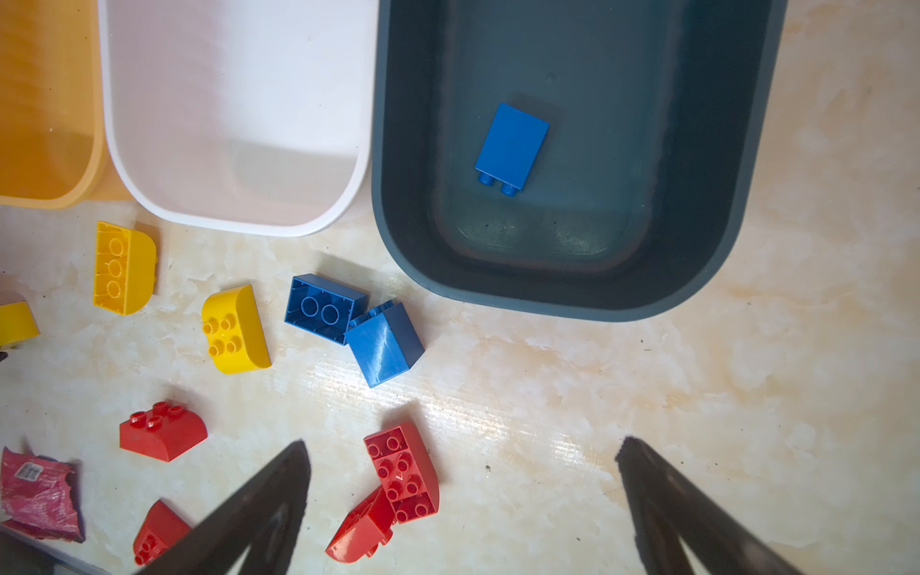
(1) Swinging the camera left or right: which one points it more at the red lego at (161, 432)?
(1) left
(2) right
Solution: 1
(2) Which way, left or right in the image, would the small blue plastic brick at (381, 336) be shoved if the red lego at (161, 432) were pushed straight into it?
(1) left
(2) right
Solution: 2
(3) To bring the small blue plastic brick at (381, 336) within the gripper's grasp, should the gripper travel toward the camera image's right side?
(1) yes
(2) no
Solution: 2
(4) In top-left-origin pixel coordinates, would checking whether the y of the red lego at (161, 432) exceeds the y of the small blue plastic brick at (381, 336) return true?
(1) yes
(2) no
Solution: 1
